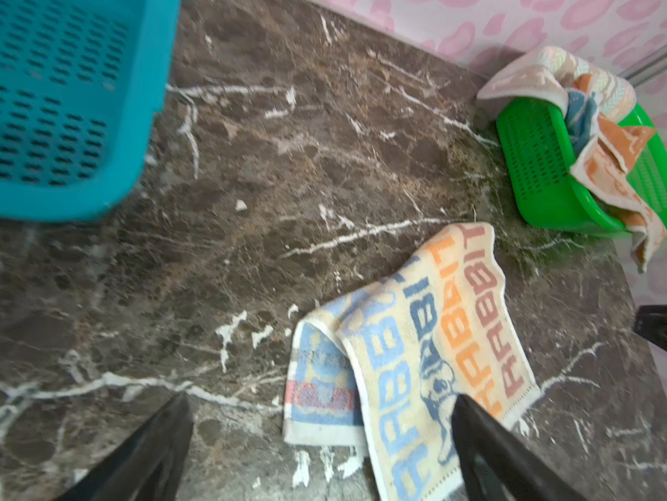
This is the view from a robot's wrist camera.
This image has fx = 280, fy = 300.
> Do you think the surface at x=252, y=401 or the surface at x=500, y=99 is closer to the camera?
the surface at x=252, y=401
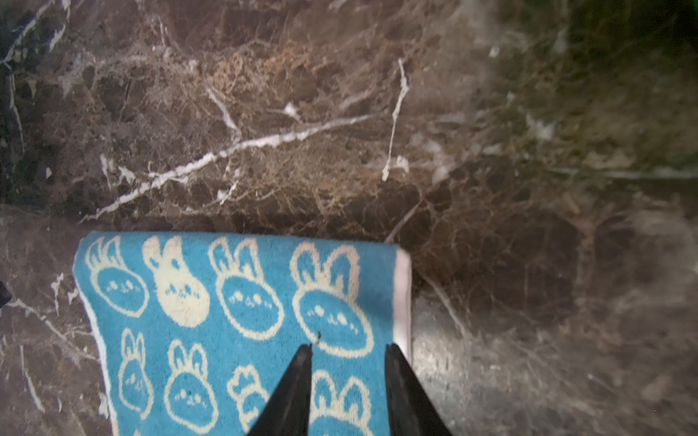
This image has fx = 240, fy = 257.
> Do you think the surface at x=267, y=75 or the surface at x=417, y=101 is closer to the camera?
the surface at x=417, y=101
